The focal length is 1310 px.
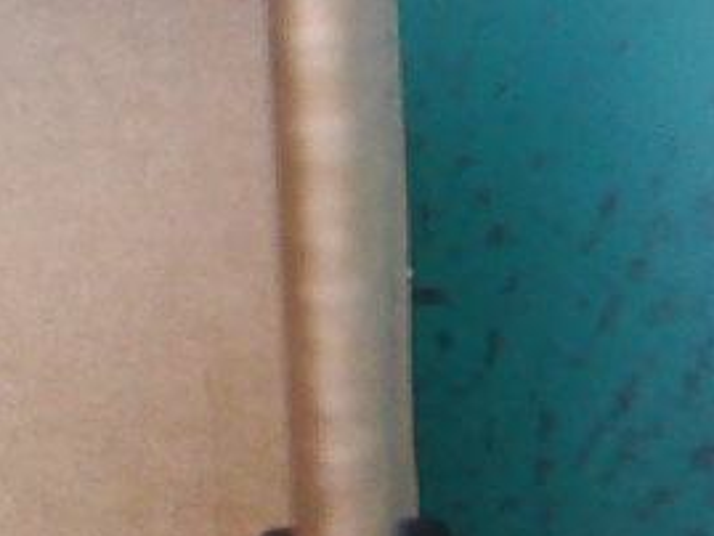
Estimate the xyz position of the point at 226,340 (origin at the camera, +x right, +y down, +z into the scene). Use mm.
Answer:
(-19, 10, 187)

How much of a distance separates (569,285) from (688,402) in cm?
2.7

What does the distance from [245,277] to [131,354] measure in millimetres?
20

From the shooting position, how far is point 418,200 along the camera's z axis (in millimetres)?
229

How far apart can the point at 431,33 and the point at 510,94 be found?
0.063 ft

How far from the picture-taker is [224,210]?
0.185 m

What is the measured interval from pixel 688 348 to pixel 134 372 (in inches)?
3.38

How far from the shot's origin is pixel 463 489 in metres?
0.219

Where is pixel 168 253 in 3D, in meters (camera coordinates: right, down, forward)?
(-0.027, -0.002, 0.186)

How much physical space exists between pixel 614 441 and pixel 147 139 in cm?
8.8

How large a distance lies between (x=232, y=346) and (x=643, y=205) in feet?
0.237

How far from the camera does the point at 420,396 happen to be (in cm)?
22.4

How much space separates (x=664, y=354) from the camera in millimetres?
208

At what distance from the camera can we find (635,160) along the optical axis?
214mm

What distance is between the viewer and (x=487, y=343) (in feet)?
0.724

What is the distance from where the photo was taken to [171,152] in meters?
0.185

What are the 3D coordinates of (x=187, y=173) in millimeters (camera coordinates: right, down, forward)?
(-24, -13, 185)

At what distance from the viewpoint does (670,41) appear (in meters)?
0.214
